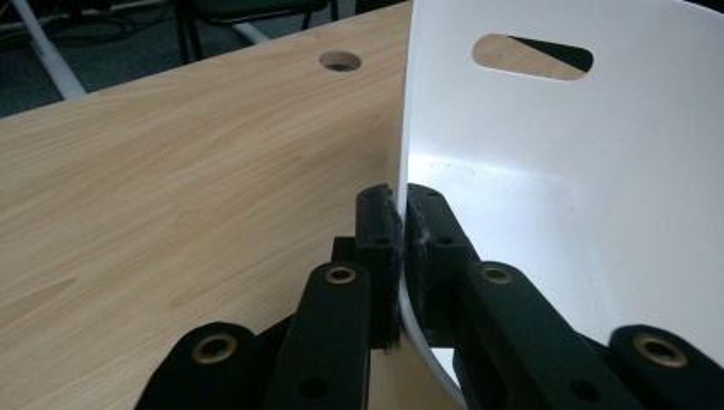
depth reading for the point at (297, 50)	439 mm
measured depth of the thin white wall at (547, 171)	298 mm
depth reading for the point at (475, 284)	69 mm
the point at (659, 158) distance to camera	234 mm
